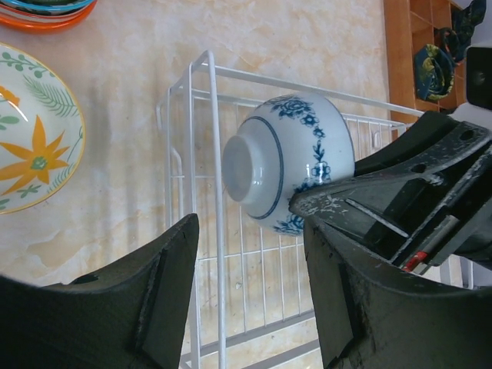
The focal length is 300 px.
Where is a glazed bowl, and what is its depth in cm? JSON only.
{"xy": [290, 147], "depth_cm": 19.2}
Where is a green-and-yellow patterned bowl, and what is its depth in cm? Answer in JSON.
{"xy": [41, 119], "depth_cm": 25.0}
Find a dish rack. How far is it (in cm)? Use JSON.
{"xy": [244, 261], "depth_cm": 38.0}
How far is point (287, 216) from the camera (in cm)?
20.3
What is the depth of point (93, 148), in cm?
29.5
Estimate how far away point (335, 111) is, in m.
0.205
